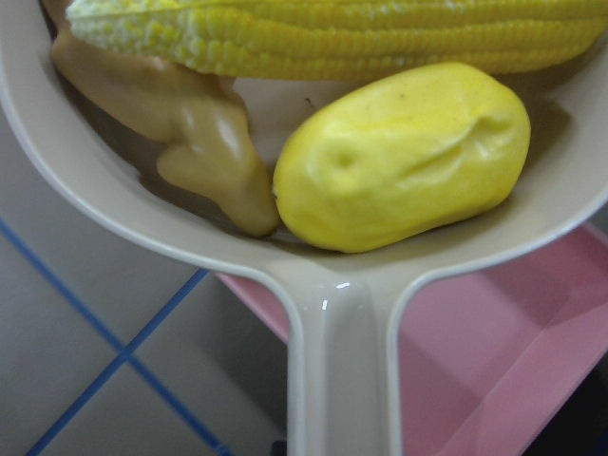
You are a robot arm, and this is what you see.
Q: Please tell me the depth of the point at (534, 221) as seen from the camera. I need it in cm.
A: 13.0 centimeters.
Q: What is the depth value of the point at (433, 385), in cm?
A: 42.7 centimeters.
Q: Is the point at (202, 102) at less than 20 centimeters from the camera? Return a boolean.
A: True
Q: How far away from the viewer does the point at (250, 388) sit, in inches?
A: 17.4 inches.
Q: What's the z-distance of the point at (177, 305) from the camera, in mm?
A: 463 millimeters.
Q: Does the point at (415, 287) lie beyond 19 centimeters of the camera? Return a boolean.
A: False
